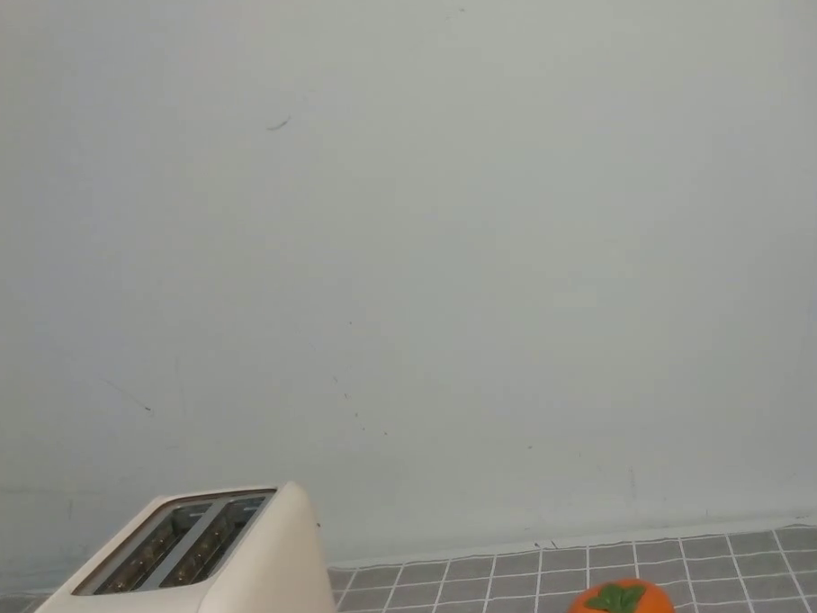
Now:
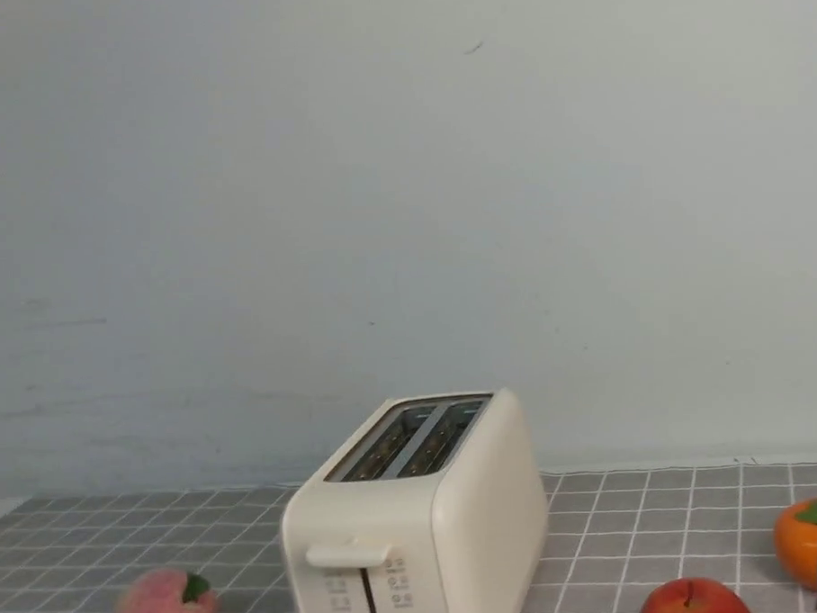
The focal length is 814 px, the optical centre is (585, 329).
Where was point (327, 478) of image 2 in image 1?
[75, 591]
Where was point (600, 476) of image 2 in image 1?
[397, 569]
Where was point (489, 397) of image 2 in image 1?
[272, 492]
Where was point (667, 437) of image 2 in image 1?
[467, 525]
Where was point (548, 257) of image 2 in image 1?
[345, 342]
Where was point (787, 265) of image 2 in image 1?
[583, 353]
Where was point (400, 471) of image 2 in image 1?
[165, 578]
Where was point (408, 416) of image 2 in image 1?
[180, 515]
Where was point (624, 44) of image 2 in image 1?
[425, 137]
